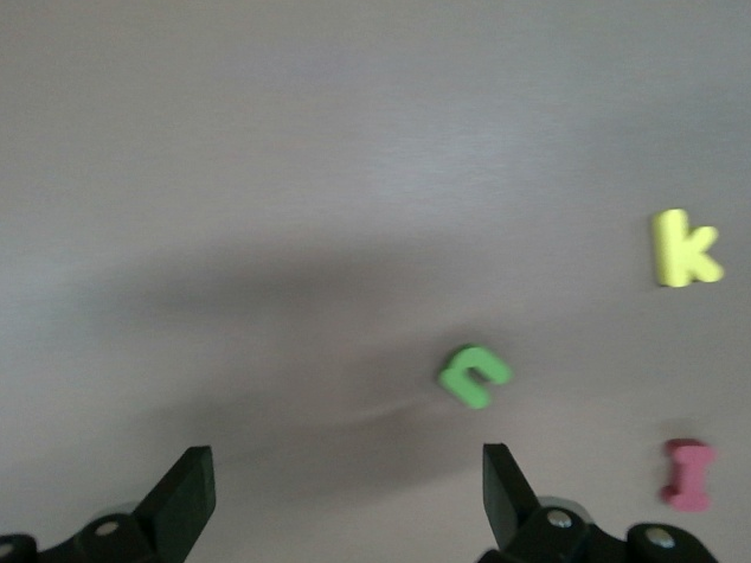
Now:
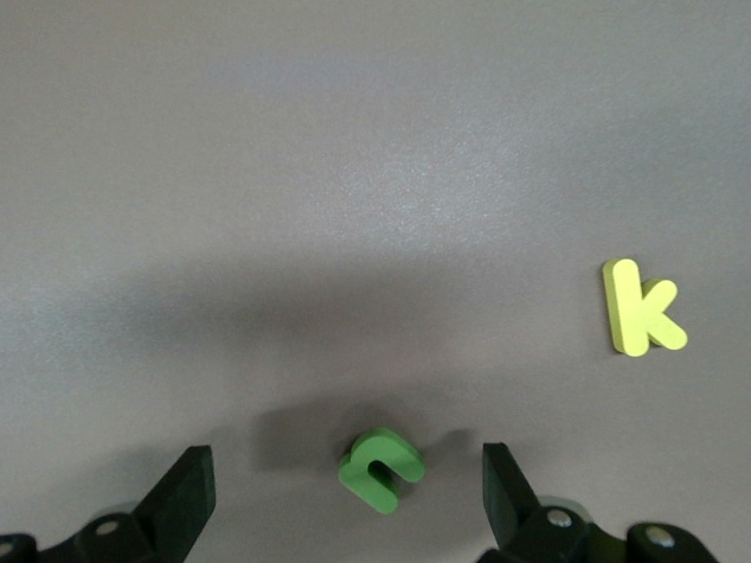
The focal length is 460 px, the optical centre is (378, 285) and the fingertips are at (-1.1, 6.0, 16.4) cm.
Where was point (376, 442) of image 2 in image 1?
[470, 352]
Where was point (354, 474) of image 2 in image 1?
[454, 377]
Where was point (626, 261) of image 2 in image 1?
[673, 211]
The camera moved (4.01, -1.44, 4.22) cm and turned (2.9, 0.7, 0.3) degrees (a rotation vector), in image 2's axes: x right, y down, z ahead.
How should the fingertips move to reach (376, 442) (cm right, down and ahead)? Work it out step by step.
In image 1: (470, 352)
Lens distortion: small
Without the rotation = (470, 352) rotated by (-2.9, -0.7, -0.3) degrees = (465, 375)
Shift in x = 465 - 376 = 89 px
Pixels from centre = 465 - 378 = 87 px
Depth = (focal length * move right - pixels from centre * move ahead) / shift = (460 * 4.01 - 87 * 4.22) / 89 = (1844.6 - 367.14) / 89 = 1477.46 / 89 = 16.6 cm
Right of the camera = (x - centre x) * depth / focal length = (376 - 378) * 16.6 / 460 = -0.1 cm
Down from the camera = (y - centre y) * depth / focal length = (442 - 285) * 16.6 / 460 = 5.7 cm
Offset = (right, down, depth) - fingertips = (-0.1, 5.7, 16.6) - (-1.1, 6.0, 16.4) = (1.0, -0.3, 0.2) cm
Between the fingers? yes
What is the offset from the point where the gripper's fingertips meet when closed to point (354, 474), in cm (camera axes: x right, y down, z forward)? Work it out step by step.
In image 1: (454, 377)
Lens distortion: small
Without the rotation = (454, 377) rotated by (-2.9, -0.7, -0.3) degrees = (450, 401)
Shift in x = 450 - 354 = 96 px
Pixels from centre = 450 - 378 = 72 px
Depth = (focal length * move right - pixels from centre * move ahead) / shift = (460 * 4.01 - 72 * 4.22) / 96 = (1844.6 - 303.84) / 96 = 1540.76 / 96 = 16.0 cm
Right of the camera = (x - centre x) * depth / focal length = (354 - 378) * 16.0 / 460 = -0.8 cm
Down from the camera = (y - centre y) * depth / focal length = (474 - 285) * 16.0 / 460 = 6.6 cm
Offset = (right, down, depth) - fingertips = (-0.8, 6.6, 16.0) - (-1.1, 6.0, 16.4) = (0.3, 0.6, -0.4) cm
Between the fingers? yes
